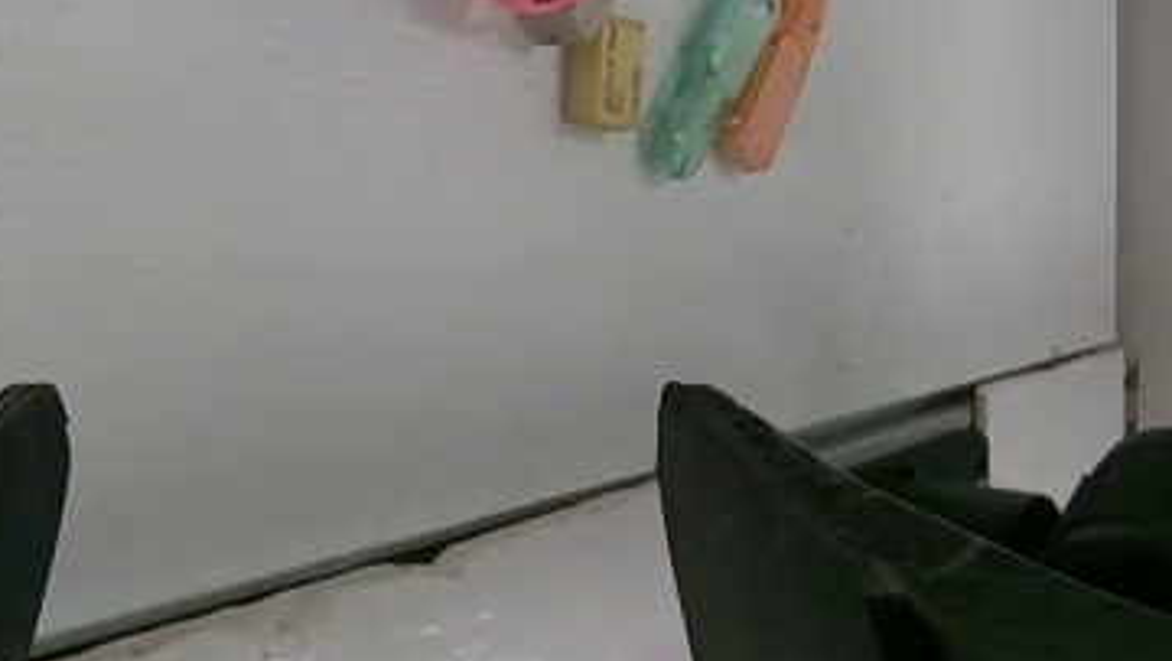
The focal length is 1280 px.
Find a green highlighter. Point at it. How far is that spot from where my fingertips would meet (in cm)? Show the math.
Where the fingertips would meet: pixel (353, 411), depth: about 14.9 cm
Green highlighter: pixel (737, 17), depth: about 41.8 cm
Forward = object depth - fingertip depth = 41.8 - 14.9 = 26.9 cm
Right of the fingertips: about 11.6 cm
Down from the fingertips: about -10.0 cm
Distance = sqrt(forward^2 + right^2 + down^2) = sqrt(26.9^2 + 11.6^2 + (-10.0)^2) = 31.0 cm
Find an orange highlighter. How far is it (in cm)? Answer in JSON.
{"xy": [753, 138], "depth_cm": 42.6}
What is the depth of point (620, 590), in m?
0.398
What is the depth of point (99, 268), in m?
0.272
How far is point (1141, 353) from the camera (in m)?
0.716
